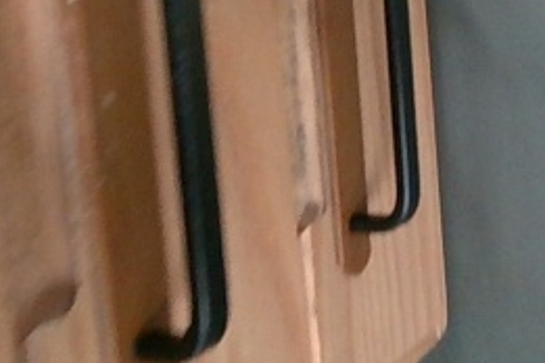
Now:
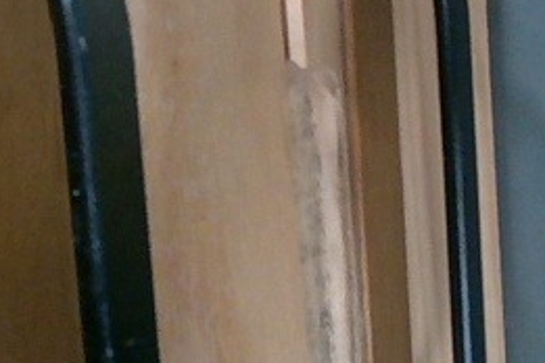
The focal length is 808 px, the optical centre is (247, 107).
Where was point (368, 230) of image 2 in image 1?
[331, 67]
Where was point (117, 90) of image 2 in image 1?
out of view
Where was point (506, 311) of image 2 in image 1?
[440, 171]
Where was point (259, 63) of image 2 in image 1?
out of view
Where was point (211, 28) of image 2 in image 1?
out of view
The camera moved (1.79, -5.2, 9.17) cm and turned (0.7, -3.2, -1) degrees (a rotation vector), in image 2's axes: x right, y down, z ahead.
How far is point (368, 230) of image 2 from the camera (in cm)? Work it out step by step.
Same point in image 1: (331, 67)
Lens distortion: small
With the camera's turn undone = (331, 67) rotated by (-0.7, 3.2, 1) degrees = (377, 79)
Parallax in y = 79 - 230 = -151 px
Pixels from centre = 79 - 107 = -28 px
Depth = (focal length * move down - pixels from centre * move ahead) / parallax = (808 * (-5.2) - (-28) * 9.17) / (-151) = (-4201.6 - (-256.76)) / (-151) = -3944.84 / (-151) = 26.1 cm
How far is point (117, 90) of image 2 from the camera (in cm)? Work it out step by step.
Same point in image 1: out of view, so can't triangulate
Depth by eye ~ 13.6 cm
